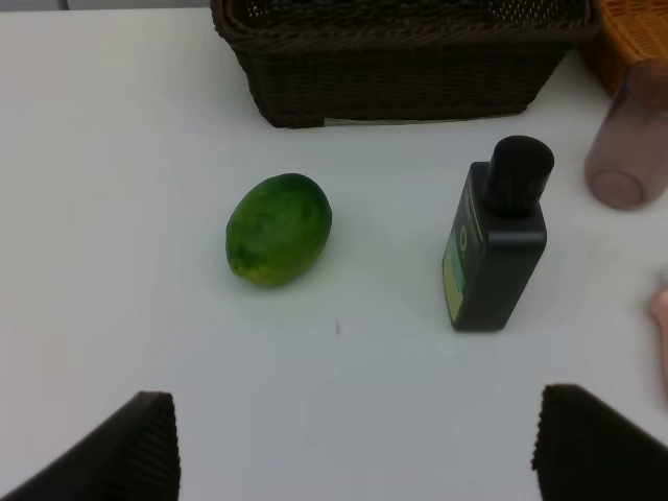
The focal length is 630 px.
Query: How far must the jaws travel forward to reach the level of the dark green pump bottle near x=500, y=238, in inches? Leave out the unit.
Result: 8.5
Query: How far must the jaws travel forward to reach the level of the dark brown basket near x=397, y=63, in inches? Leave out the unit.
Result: 15.3
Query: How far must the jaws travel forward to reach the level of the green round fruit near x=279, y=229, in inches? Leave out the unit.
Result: 10.4
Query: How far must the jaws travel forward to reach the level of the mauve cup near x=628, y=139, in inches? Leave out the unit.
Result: 13.6
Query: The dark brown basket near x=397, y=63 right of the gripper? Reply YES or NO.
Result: YES.
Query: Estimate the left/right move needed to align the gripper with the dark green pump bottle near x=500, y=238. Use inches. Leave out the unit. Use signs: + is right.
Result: 3.4
